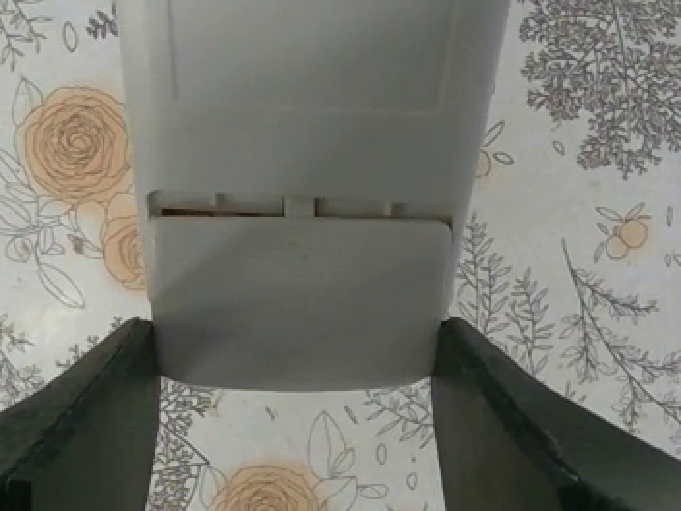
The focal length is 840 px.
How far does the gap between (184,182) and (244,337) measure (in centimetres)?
3.1

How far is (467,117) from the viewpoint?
12.1 cm

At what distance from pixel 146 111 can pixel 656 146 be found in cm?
22.3

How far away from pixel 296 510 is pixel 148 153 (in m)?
0.214

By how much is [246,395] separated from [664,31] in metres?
0.190

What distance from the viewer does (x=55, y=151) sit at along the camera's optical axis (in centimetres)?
27.6

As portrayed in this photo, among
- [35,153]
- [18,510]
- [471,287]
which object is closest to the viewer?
[18,510]

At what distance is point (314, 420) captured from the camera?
30.0 centimetres

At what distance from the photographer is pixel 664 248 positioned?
0.981ft

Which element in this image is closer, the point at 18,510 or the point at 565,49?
the point at 18,510

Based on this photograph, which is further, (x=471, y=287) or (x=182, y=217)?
(x=471, y=287)

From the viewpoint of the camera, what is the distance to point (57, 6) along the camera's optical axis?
0.268 meters

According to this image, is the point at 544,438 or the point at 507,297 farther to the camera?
the point at 507,297

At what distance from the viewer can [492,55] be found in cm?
11.8

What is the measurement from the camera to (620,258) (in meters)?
0.299

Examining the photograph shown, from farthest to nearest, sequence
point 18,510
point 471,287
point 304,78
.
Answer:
1. point 471,287
2. point 304,78
3. point 18,510

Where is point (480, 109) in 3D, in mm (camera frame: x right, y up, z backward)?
(20, 21, -123)

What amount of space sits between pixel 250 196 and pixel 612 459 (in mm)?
64

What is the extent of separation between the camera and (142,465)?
0.431 feet

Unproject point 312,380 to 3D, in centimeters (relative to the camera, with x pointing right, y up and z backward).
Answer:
(-0.5, -2.2, -14.7)

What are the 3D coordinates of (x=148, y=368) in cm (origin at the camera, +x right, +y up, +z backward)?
(-3.1, -1.8, -13.4)

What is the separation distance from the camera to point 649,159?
293 millimetres

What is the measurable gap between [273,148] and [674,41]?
8.42 inches
